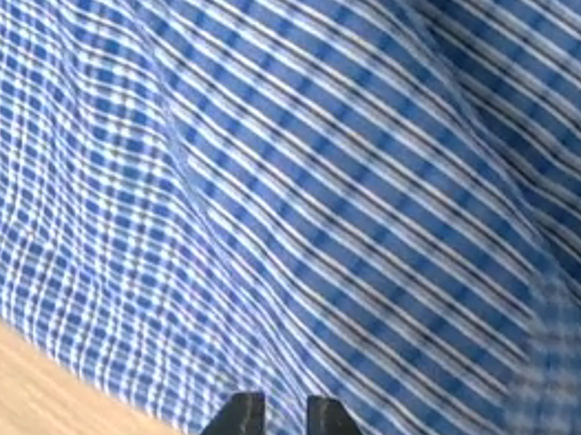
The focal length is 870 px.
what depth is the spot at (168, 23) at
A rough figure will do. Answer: 19 centimetres
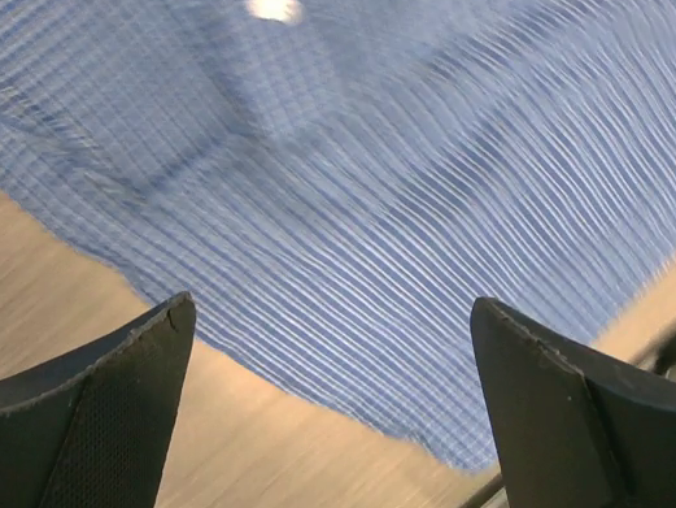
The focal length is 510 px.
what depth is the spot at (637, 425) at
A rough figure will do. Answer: 7 centimetres
